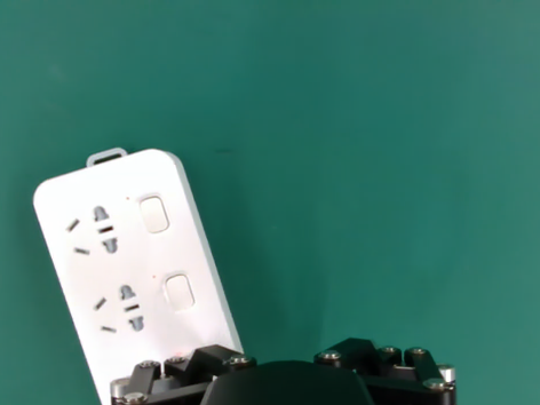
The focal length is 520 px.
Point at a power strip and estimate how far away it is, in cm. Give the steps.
Position in the image: (117, 209)
Endpoints: (65, 295), (208, 246)
Apparent size = sqrt((208 - 65)^2 + (295 - 246)^2) = 151 px
True size: about 7.5 cm
Depth = focal length * true size / apparent size = 520 * 7.5 / 151 = 25.8 cm
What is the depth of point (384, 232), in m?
0.295
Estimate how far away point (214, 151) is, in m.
0.290
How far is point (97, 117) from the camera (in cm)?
28.6
